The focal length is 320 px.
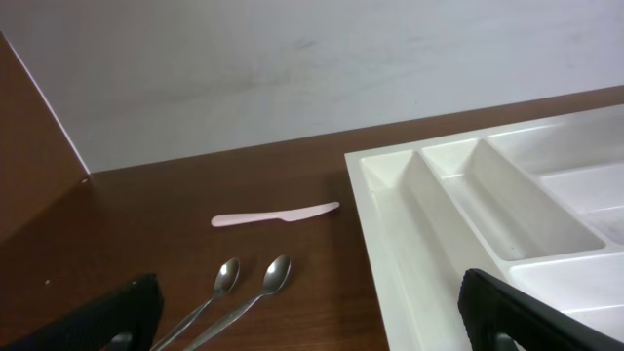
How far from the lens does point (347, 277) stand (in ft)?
1.013

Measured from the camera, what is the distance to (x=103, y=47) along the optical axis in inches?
22.31

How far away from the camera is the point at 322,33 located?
21.37 inches

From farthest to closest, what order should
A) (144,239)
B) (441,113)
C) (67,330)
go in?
1. (441,113)
2. (144,239)
3. (67,330)

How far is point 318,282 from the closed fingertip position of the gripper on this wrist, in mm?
227

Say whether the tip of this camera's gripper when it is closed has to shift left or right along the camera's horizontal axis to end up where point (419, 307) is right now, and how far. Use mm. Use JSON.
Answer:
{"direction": "right", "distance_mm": 93}

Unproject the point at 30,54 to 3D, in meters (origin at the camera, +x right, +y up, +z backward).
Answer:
(-0.520, 0.225, -0.577)

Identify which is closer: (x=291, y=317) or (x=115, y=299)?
(x=115, y=299)

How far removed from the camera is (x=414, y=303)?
27.4 cm

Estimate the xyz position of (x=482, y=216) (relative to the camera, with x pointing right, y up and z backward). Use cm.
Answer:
(18.6, -4.5, -34.6)

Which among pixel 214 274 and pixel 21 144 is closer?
pixel 214 274

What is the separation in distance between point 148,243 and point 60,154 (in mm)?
381

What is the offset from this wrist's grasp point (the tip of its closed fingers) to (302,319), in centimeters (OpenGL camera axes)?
(-0.8, -9.3, -18.3)

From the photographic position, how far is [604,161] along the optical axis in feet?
1.279

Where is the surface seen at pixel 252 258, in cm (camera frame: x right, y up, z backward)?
(-6.9, -9.3, -35.7)

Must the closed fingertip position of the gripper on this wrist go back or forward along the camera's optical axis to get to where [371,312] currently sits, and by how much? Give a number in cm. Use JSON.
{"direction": "forward", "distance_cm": 17.6}

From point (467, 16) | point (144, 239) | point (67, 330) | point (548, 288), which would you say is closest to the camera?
point (67, 330)

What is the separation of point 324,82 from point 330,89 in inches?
0.65

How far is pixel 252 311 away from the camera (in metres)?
0.295

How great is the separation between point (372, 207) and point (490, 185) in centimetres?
15.8

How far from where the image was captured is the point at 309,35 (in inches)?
21.47

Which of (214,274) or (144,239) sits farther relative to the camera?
(144,239)

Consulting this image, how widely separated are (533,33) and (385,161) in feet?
1.227

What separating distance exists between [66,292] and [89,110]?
40.0 cm

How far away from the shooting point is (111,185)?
60.9 centimetres

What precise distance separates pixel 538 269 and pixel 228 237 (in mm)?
320

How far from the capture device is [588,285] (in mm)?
231
